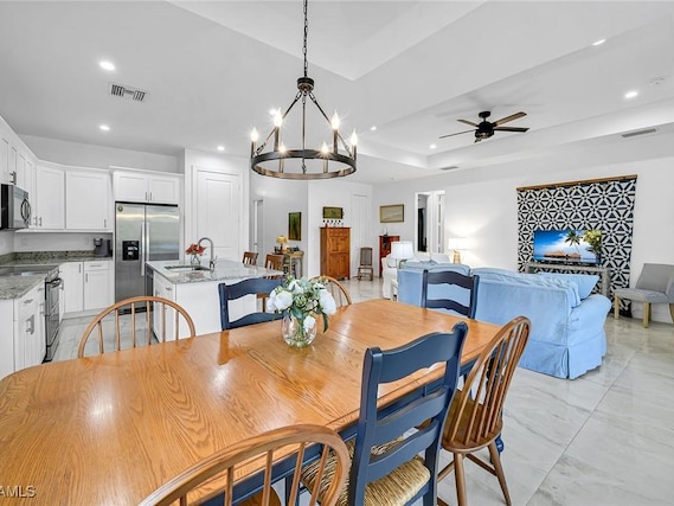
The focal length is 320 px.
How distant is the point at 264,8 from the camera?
244 cm

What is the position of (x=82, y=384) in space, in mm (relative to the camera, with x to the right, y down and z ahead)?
(-882, 455, 1105)

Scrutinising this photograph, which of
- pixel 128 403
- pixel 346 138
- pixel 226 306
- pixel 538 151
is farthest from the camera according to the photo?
pixel 538 151

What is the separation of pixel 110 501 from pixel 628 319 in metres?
6.59

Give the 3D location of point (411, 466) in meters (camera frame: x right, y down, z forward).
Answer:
(0.27, 0.79, 1.19)

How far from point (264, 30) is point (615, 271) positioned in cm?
620

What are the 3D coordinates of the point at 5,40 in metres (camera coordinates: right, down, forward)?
(-2.56, -1.64, 2.46)

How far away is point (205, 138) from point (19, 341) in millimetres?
3557

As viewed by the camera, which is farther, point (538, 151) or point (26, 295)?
point (538, 151)

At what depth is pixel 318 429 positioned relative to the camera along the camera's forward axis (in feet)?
2.20

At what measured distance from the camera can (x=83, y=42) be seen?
247 centimetres

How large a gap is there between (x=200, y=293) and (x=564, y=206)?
20.3ft

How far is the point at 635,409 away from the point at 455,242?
197 inches

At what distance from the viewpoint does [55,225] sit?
467cm

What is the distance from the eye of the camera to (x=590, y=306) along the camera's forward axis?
308 centimetres

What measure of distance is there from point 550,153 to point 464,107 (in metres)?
2.65

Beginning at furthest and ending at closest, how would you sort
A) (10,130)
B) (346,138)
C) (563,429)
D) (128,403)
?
(346,138)
(10,130)
(563,429)
(128,403)

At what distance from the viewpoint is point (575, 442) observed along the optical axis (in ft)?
6.71

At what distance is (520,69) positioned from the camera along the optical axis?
2.73 m

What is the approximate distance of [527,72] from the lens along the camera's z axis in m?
3.39

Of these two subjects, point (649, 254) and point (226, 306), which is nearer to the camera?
point (226, 306)

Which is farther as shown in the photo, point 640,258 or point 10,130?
point 640,258

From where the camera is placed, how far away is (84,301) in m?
4.65
